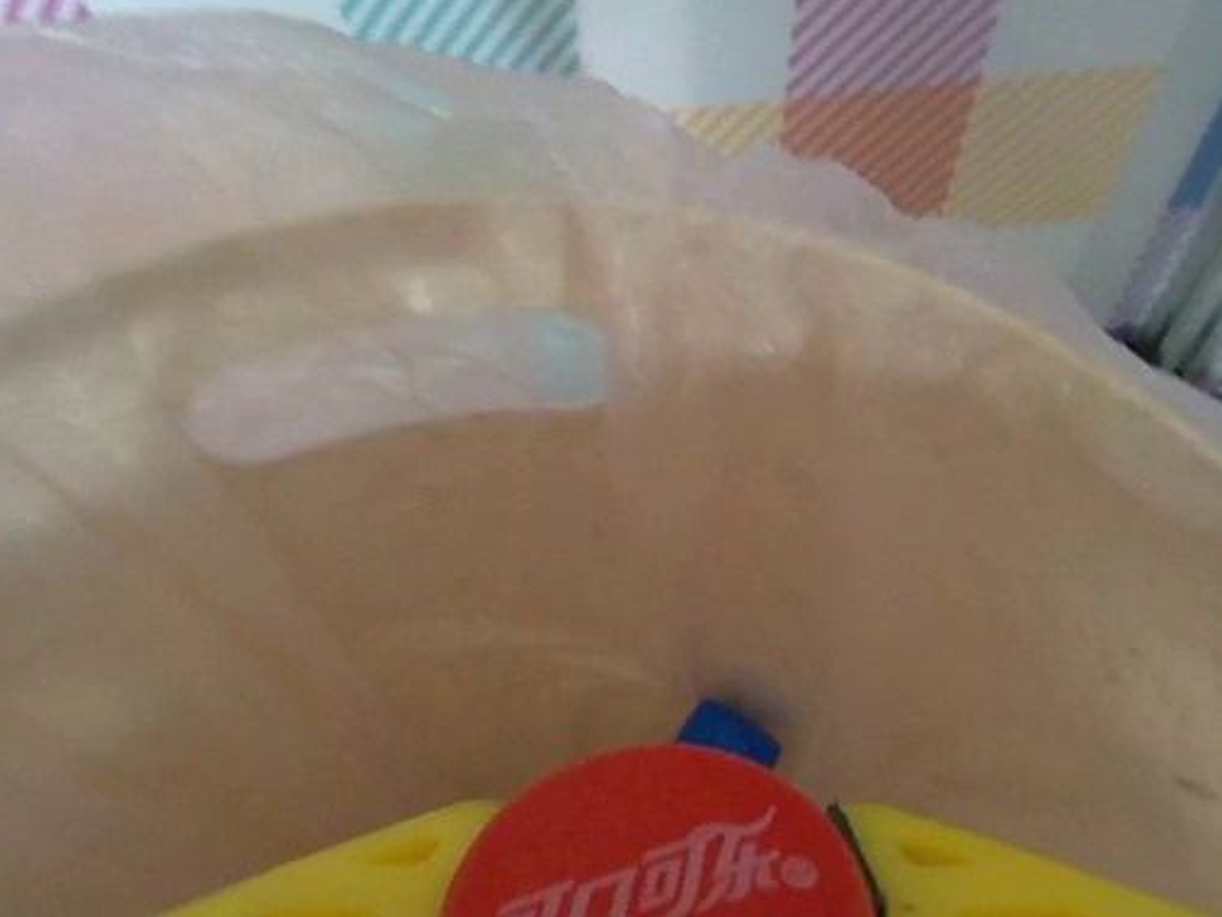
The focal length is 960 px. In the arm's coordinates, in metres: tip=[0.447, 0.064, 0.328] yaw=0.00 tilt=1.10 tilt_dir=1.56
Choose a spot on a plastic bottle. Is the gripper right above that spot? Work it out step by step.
Plastic bottle: at (655, 906)
Where the gripper would land: (670, 855)
Gap right in the picture ≈ -0.002 m
Gap up in the picture ≈ -0.011 m
Picture right, in the arm's axes = (cos(yaw), sin(yaw)) = (cos(0.00), sin(0.00)) = (1.000, 0.000)
Picture up, in the arm's axes = (-sin(yaw), cos(yaw)) = (0.000, 1.000)
Move = gap right × picture right + gap up × picture up = -0.002 × (1.000, 0.000) + (-0.011) × (0.000, 1.000) = (-0.002, -0.011) m
Goal = tip + move = (0.447, 0.064) + (-0.002, -0.011) = (0.445, 0.053) m
Distance to move = √((-0.002)² + (-0.011)²) = 0.011 m
Lined up (within 0.02 m)? 0.011 < 0.02, so yes
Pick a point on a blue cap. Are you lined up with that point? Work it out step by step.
Blue cap: at (728, 726)
Where the gripper would land: (670, 855)
Gap right in the picture ≈ 0.019 m
Gap up in the picture ≈ 0.084 m
Picture right, in the arm's axes = (cos(yaw), sin(yaw)) = (cos(0.00), sin(0.00)) = (1.000, 0.000)
Picture up, in the arm's axes = (-sin(yaw), cos(yaw)) = (0.000, 1.000)
Move = gap right × picture right + gap up × picture up = 0.019 × (1.000, 0.000) + 0.084 × (0.000, 1.000) = (0.019, 0.084) m
Goal = tip + move = (0.447, 0.064) + (0.019, 0.084) = (0.466, 0.148) m
Distance to move = √(0.019² + 0.084²) = 0.086 m
Lined up (within 0.02 m)? 0.086 ≥ 0.02, so no
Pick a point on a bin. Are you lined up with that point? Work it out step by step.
Bin: at (377, 588)
Where the gripper would land: (670, 855)
Gap right in the picture ≈ -0.072 m
Gap up in the picture ≈ 0.097 m
Picture right, in the arm's axes = (cos(yaw), sin(yaw)) = (cos(0.00), sin(0.00)) = (1.000, 0.000)
Picture up, in the arm's axes = (-sin(yaw), cos(yaw)) = (0.000, 1.000)
Move = gap right × picture right + gap up × picture up = -0.072 × (1.000, 0.000) + 0.097 × (0.000, 1.000) = (-0.072, 0.097) m
Goal = tip + move = (0.447, 0.064) + (-0.072, 0.097) = (0.375, 0.161) m
Distance to move = √((-0.072)² + 0.097²) = 0.121 m
Lined up (within 0.02 m)? 0.121 ≥ 0.02, so no
